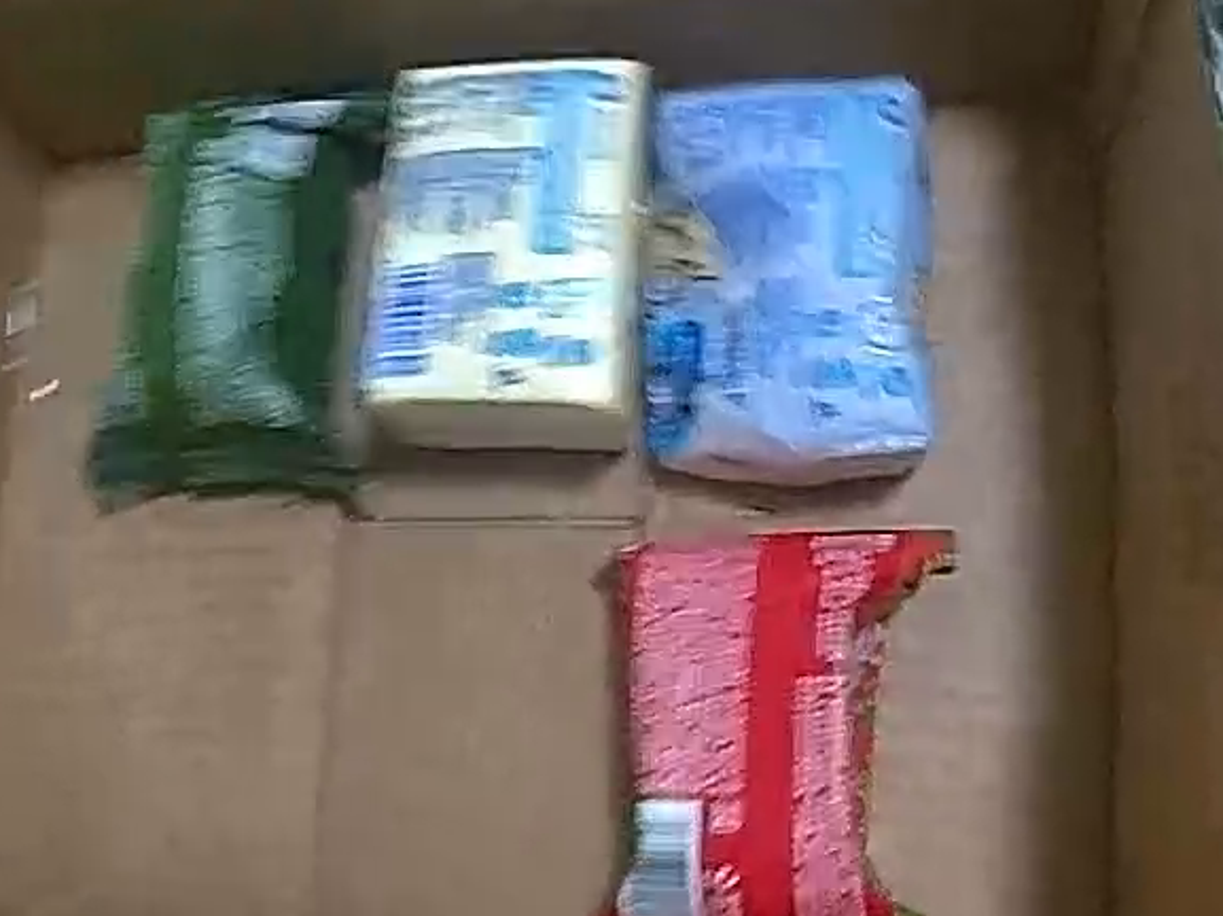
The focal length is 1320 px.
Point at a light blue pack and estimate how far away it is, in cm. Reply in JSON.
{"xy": [795, 283], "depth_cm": 28.7}
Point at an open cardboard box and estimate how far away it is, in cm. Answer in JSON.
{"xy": [1209, 442], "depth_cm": 23.1}
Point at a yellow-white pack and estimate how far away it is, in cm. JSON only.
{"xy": [509, 261], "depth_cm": 29.5}
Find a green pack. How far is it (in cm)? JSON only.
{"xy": [234, 314], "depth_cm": 30.2}
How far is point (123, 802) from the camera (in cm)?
33.2
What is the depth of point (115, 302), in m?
0.362
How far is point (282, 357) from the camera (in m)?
0.307
